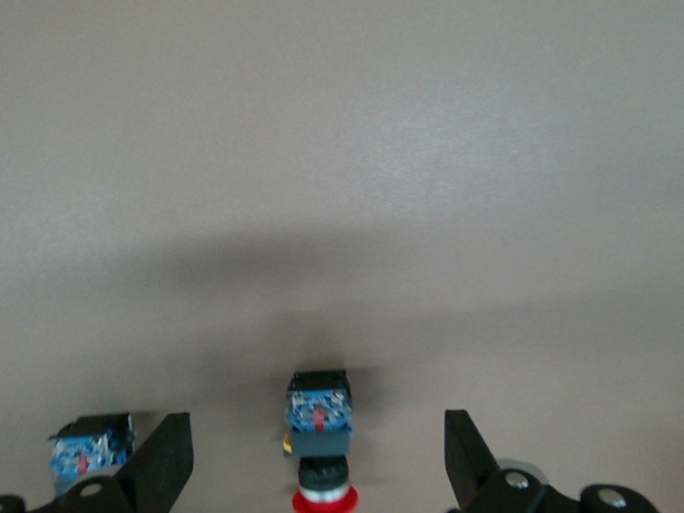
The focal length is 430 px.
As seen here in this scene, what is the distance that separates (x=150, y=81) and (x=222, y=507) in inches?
10.25

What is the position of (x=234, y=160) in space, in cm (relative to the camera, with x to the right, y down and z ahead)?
(-6.0, -5.4, 24.4)

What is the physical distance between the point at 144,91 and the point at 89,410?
0.636ft

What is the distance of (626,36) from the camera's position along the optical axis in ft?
0.756

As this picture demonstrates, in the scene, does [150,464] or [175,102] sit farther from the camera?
[175,102]

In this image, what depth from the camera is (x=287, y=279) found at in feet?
0.825

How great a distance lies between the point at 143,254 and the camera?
0.826 feet

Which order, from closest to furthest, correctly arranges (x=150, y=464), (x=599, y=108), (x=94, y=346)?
1. (x=150, y=464)
2. (x=599, y=108)
3. (x=94, y=346)

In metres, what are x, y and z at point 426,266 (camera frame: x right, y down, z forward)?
(0.049, 0.006, 0.248)

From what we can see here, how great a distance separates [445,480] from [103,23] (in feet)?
1.087

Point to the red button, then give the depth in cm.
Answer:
(321, 444), 23.0 cm

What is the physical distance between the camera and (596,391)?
0.835 feet

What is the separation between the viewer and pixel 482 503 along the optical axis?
9.5 cm

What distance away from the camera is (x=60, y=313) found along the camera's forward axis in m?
0.257

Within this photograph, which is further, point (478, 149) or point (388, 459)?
point (388, 459)

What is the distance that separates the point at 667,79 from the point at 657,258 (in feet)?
0.324

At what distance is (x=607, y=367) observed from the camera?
0.253 metres

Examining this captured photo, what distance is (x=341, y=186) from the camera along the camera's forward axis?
244mm
